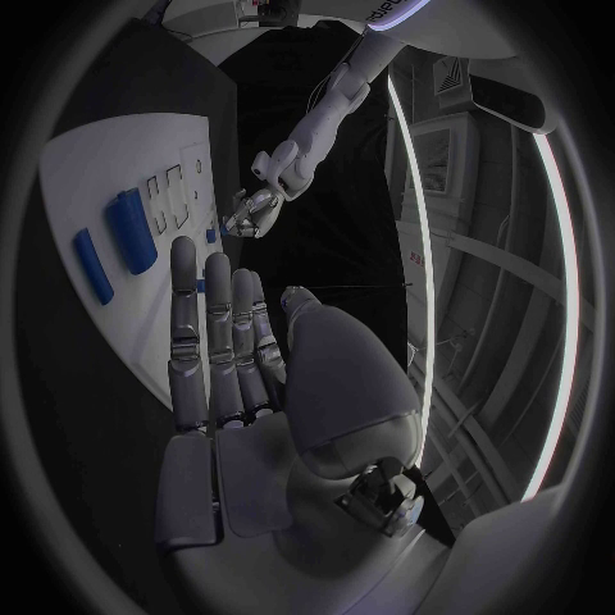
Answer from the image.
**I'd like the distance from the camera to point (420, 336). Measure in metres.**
2.301 m

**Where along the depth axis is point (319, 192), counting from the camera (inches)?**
31.9 in

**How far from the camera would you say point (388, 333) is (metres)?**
0.826 m

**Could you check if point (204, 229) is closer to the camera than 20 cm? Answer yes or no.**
No

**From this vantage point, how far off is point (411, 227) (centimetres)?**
246.4 cm

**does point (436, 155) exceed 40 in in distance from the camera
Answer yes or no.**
Yes

